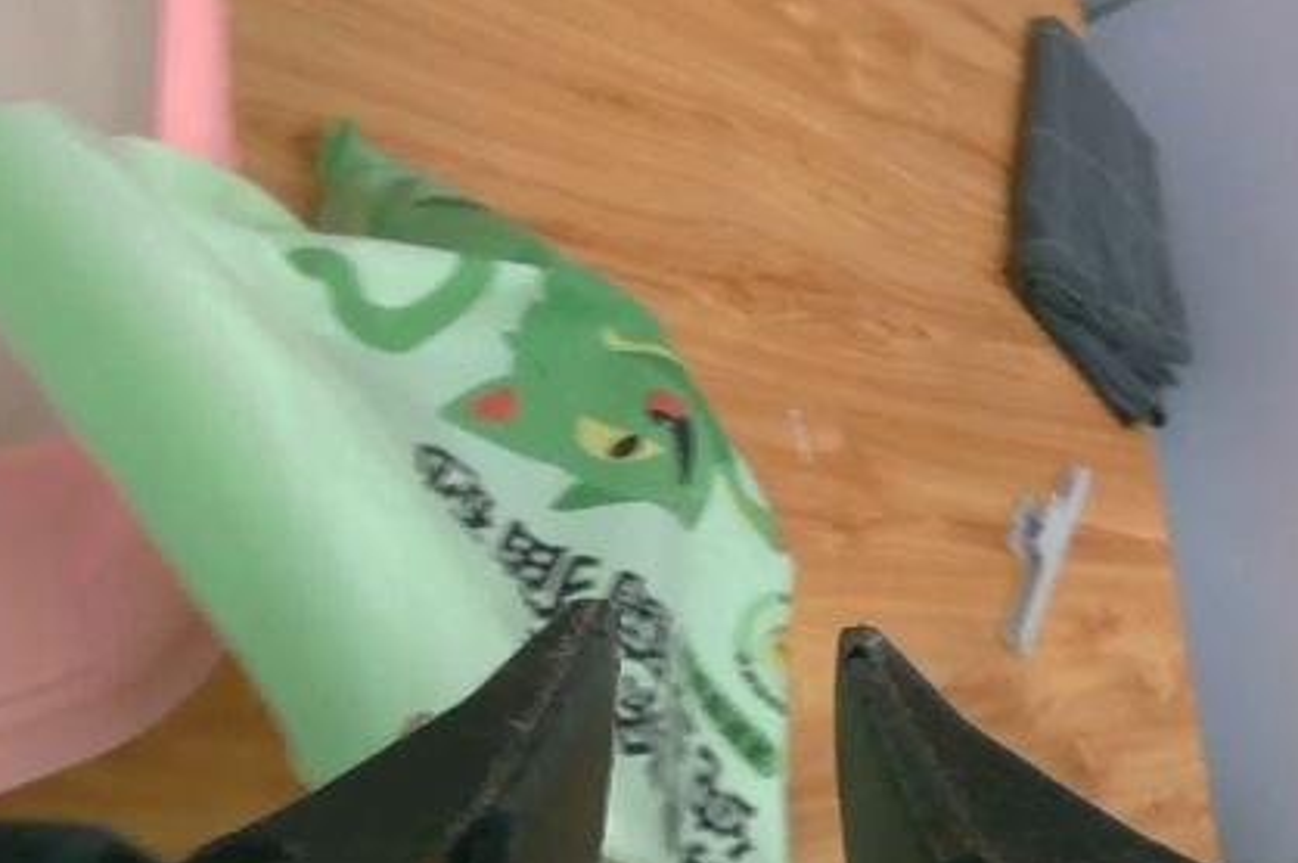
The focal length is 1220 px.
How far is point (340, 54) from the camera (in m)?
0.459
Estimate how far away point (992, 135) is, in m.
0.799
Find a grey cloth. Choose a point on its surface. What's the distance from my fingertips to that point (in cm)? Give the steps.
Where the fingertips would meet: pixel (721, 646), depth: about 14.9 cm
Grey cloth: pixel (1091, 259), depth: about 80.3 cm
Ahead = object depth - fingertip depth = 80.3 - 14.9 = 65.4 cm
Right of the fingertips: about 24.2 cm
Down from the fingertips: about -17.5 cm
Distance = sqrt(ahead^2 + right^2 + down^2) = sqrt(65.4^2 + 24.2^2 + (-17.5)^2) = 71.9 cm
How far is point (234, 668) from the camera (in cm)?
38.3
